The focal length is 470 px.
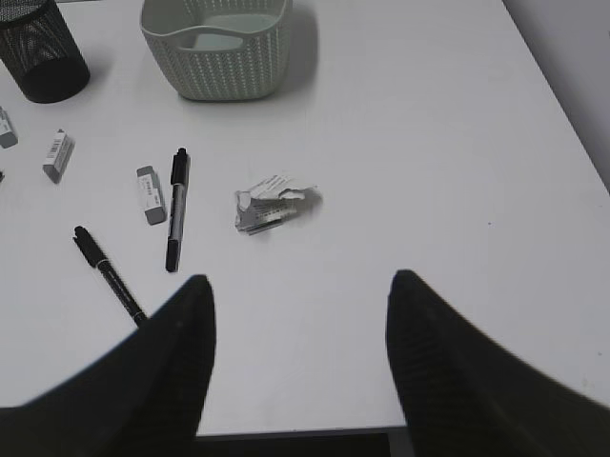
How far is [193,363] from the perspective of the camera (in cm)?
10.0

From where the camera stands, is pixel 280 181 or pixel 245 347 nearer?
pixel 245 347

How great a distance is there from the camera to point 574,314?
34.8 cm

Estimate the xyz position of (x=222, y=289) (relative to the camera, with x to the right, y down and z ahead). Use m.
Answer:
(-0.068, 0.064, 0.376)

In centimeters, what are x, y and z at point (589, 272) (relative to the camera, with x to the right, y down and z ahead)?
(22.0, 4.9, 36.8)

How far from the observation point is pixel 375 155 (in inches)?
17.98

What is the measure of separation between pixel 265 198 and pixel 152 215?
104 mm

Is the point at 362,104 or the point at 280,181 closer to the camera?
the point at 280,181

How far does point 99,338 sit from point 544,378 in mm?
350

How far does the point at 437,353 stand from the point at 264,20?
0.60 meters

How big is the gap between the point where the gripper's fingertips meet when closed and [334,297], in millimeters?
249

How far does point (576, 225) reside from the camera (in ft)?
1.30

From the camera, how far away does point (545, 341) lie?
13.27 inches

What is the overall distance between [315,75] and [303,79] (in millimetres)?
15

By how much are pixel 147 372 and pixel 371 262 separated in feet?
1.04

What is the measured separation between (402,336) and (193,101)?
0.47 m

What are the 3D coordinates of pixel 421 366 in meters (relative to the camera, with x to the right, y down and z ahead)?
(0.023, 0.031, 0.094)

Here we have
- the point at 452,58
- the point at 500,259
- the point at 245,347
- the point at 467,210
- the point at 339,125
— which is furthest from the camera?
the point at 452,58

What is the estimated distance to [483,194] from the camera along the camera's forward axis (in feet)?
1.38

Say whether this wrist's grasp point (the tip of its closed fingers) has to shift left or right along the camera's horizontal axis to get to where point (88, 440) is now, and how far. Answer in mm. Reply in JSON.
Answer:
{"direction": "left", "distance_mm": 26}

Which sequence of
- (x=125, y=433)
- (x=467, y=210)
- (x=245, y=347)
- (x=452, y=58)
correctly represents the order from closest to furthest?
(x=125, y=433), (x=245, y=347), (x=467, y=210), (x=452, y=58)

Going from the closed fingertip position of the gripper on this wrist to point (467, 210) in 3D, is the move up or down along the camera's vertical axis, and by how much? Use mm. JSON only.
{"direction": "up", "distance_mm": 25}

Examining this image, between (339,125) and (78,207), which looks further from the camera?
(339,125)

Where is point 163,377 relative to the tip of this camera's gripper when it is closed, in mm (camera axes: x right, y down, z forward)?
(-24, 3, -40)

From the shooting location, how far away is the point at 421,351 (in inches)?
3.68

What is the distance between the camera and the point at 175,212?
0.42 meters

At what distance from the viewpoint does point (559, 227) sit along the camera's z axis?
0.40 m
